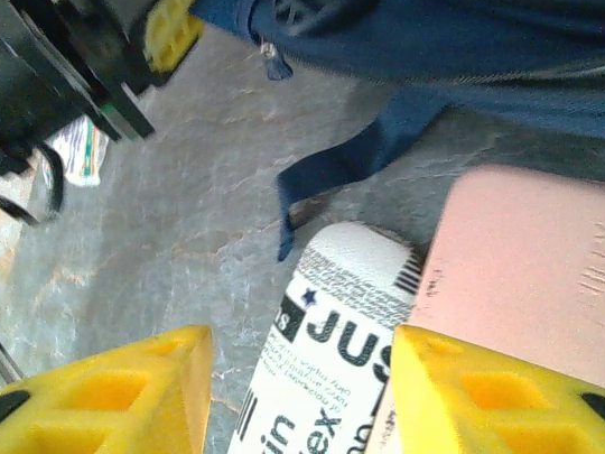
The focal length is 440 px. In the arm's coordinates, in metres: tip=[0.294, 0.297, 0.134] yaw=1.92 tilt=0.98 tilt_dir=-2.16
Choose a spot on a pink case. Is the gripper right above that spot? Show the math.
Pink case: pixel (532, 275)
Going straight down, the gripper lands at: (460, 329)
Offset right in the picture ≈ 0.025 m
Offset up in the picture ≈ 0.017 m
Picture right, in the arm's axes = (cos(yaw), sin(yaw)) = (cos(1.92), sin(1.92)) = (-0.342, 0.940)
Picture up, in the arm's axes = (-sin(yaw), cos(yaw)) = (-0.940, -0.342)
Move = offset right × picture right + offset up × picture up = 0.025 × (-0.342, 0.940) + 0.017 × (-0.940, -0.342) = (-0.025, 0.018) m
Goal = tip + move = (0.294, 0.297) + (-0.025, 0.018) = (0.269, 0.315) m
Length of the move = √((-0.025)² + 0.018²) = 0.031 m
Lined up (within 0.02 m)? 0.031 ≥ 0.02, so no
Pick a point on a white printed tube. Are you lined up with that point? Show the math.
White printed tube: pixel (331, 364)
Going straight down, the gripper lands at: (460, 329)
Offset right in the picture ≈ -0.057 m
Offset up in the picture ≈ -0.016 m
Picture right, in the arm's axes = (cos(yaw), sin(yaw)) = (cos(1.92), sin(1.92)) = (-0.342, 0.940)
Picture up, in the arm's axes = (-sin(yaw), cos(yaw)) = (-0.940, -0.342)
Move = offset right × picture right + offset up × picture up = -0.057 × (-0.342, 0.940) + (-0.016) × (-0.940, -0.342) = (0.035, -0.048) m
Goal = tip + move = (0.294, 0.297) + (0.035, -0.048) = (0.329, 0.249) m
Length of the move = √(0.035² + (-0.048)²) = 0.059 m
Lined up (within 0.02 m)? 0.059 ≥ 0.02, so no
